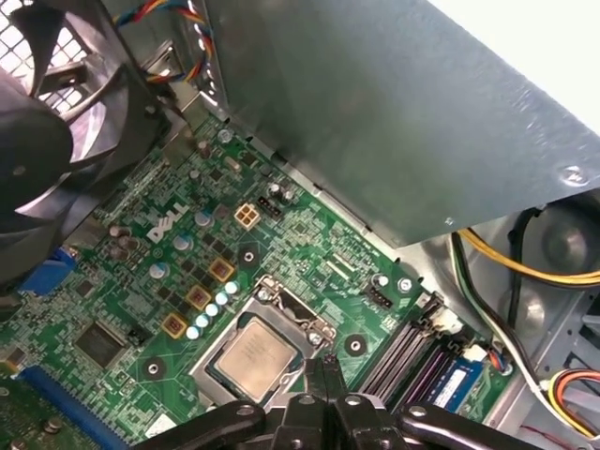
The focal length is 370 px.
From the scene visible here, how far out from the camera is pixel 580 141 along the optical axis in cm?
7.8

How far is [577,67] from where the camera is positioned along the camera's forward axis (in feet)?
0.24

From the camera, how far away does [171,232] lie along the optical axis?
0.20 m

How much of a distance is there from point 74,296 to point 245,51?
15.2cm

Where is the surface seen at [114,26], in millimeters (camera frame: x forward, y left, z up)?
(99, 50, 55)

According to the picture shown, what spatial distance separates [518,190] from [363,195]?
0.09m

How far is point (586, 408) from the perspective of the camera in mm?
176

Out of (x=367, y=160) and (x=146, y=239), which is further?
(x=146, y=239)

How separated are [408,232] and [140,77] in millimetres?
135

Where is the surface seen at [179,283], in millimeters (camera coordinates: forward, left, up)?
(200, 65, -29)

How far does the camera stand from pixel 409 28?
84 millimetres

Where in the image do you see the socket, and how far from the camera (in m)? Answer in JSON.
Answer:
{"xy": [295, 310], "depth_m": 0.201}

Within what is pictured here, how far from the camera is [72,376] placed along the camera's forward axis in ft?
0.61

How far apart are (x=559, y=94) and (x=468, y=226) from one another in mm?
72

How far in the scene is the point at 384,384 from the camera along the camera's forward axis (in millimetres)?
195

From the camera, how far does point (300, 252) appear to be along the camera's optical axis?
208mm

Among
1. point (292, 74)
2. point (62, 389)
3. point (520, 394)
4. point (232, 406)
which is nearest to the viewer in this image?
point (232, 406)

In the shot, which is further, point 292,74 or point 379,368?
point 379,368
